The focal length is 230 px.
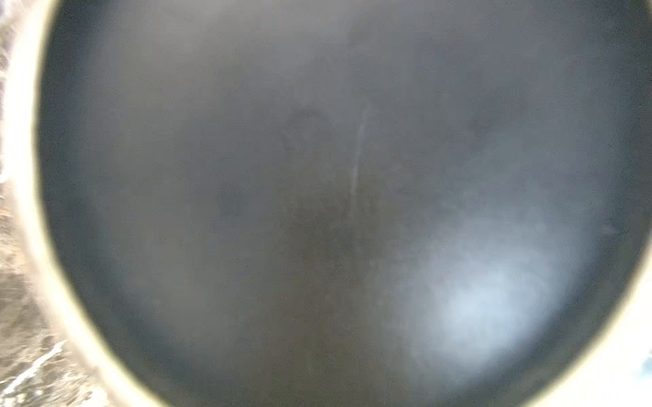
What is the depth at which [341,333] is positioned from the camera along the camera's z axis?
102 mm

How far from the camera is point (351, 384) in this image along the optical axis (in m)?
0.101

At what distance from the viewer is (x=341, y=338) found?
0.102 meters
